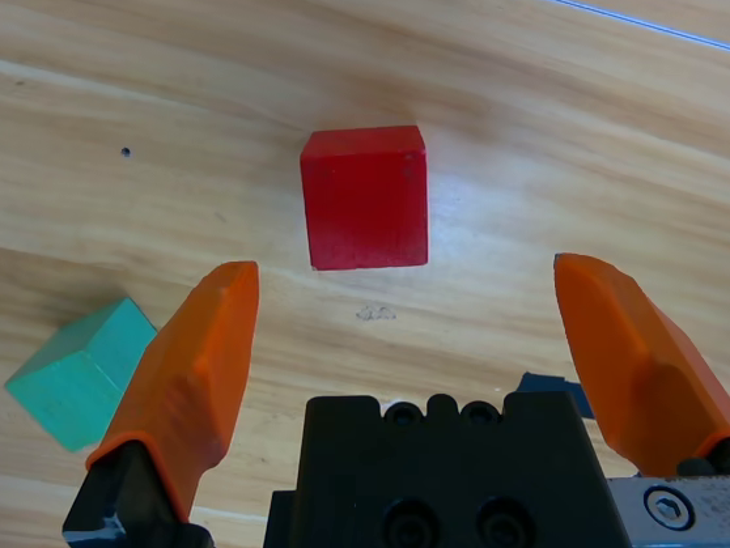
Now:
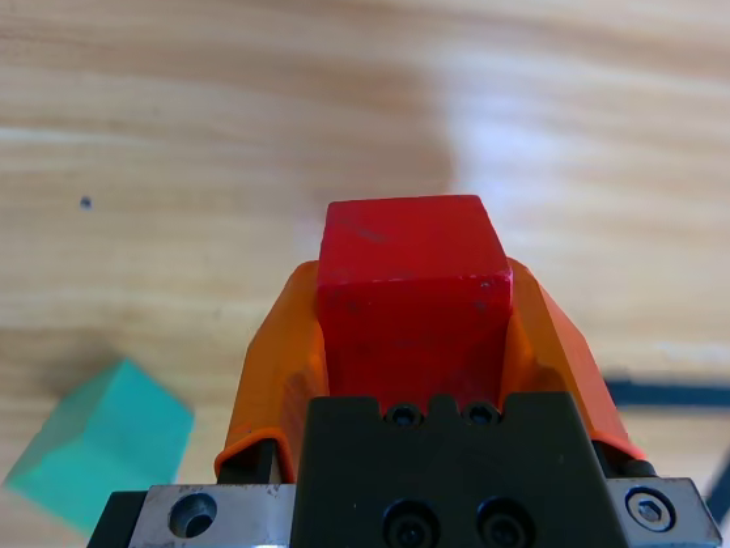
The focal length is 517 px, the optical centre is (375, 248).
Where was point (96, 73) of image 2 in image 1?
[161, 45]
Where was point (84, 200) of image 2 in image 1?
[125, 150]
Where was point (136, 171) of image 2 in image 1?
[176, 132]
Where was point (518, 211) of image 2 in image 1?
[490, 217]
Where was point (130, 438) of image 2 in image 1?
[124, 365]
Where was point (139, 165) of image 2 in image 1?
[180, 127]
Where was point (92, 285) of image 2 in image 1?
[114, 226]
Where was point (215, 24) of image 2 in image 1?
[268, 22]
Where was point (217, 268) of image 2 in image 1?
[228, 228]
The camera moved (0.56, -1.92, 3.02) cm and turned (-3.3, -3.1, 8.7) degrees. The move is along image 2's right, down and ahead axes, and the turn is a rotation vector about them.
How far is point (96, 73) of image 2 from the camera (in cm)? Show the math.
Match in image 1: (161, 45)
Lens distortion: small
Without the rotation = (161, 45) rotated by (3.3, 3.1, -8.7) degrees = (158, 48)
Disparity in x = 158 - 96 = 62 px
Pixels from centre = 158 - 375 = -217 px
Depth = (focal length × move right - pixels from centre × move ahead) / disparity = (517 × 0.56 - (-217) × 3.02) / 62 = (289.52 - (-655.34)) / 62 = 944.86 / 62 = 15.2 cm
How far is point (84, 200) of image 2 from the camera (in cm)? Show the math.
Match in image 1: (125, 150)
Lens distortion: small
Without the rotation = (125, 150) rotated by (3.3, 3.1, -8.7) degrees = (142, 158)
Disparity in x = 142 - 84 = 58 px
Pixels from centre = 142 - 375 = -233 px
Depth = (focal length × move right - pixels from centre × move ahead) / disparity = (517 × 0.56 - (-233) × 3.02) / 58 = (289.52 - (-703.66)) / 58 = 993.18 / 58 = 17.1 cm
